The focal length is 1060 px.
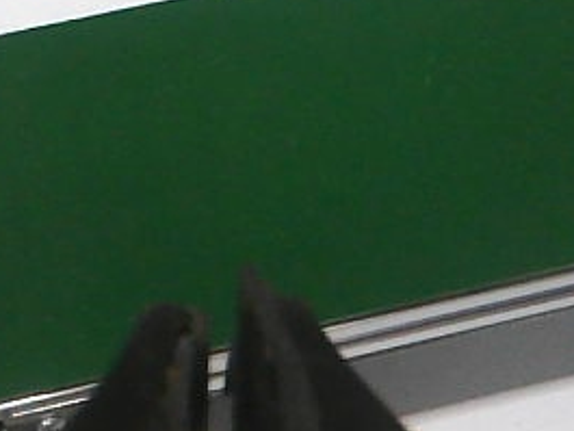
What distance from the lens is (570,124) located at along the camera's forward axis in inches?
14.01

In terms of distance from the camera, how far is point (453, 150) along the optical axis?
350 millimetres

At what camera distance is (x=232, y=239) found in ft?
1.09

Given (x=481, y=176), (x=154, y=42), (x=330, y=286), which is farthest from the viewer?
(x=154, y=42)

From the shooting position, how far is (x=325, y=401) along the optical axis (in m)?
0.09

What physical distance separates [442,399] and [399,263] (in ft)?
0.22

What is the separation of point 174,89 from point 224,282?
0.08 meters

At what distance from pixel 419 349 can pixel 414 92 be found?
89 mm

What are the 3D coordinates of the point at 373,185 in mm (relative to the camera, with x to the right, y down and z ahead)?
(28, -10, 343)

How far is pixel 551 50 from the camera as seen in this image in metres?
0.38

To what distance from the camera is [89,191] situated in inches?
13.52

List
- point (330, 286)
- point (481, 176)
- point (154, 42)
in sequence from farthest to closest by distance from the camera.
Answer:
point (154, 42) → point (481, 176) → point (330, 286)

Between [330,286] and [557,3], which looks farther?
[557,3]

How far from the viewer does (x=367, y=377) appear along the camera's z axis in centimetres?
33.9

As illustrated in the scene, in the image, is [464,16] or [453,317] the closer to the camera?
[453,317]

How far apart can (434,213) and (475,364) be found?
0.05 metres

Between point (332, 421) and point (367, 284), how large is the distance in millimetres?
235

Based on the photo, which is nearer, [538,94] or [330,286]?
[330,286]

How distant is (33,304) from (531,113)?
0.17 meters

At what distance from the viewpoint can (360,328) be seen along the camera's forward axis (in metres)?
0.32

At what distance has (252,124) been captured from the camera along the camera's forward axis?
1.179 feet

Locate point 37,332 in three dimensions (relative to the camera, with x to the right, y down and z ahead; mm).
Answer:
(-73, 34, 313)

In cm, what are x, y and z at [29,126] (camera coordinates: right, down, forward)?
(-8.9, -3.0, 36.0)
